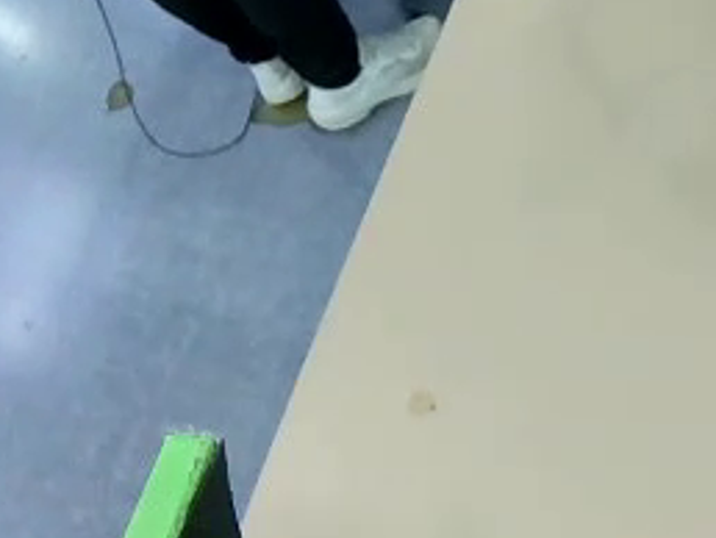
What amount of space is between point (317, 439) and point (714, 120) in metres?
0.365

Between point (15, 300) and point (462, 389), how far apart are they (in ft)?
5.640

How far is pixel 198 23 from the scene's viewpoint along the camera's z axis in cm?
169.0

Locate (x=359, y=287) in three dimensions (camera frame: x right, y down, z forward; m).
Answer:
(0.001, 0.014, 0.754)

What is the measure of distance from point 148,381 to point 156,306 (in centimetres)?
15.4

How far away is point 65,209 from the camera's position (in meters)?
2.213

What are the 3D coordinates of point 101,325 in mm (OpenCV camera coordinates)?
(-532, 122, 2044)

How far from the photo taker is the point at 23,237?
2.243m

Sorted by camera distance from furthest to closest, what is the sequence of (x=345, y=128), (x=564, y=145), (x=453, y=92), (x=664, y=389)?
(x=345, y=128)
(x=453, y=92)
(x=564, y=145)
(x=664, y=389)

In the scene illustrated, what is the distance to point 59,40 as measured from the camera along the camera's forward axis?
2460 mm

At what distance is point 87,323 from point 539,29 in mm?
1509

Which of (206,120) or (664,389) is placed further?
(206,120)

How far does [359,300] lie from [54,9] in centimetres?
206.8

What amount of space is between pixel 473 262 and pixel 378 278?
0.074 m

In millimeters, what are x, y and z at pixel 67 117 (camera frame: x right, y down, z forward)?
(-698, -346, 2328)

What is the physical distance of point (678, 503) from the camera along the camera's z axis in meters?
0.596

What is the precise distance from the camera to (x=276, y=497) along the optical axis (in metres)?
0.721

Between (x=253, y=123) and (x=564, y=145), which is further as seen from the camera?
(x=253, y=123)

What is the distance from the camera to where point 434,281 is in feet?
2.390

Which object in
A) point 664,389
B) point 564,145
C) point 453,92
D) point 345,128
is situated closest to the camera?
point 664,389

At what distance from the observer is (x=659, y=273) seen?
0.656 m

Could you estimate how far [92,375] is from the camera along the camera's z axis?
79.19 inches
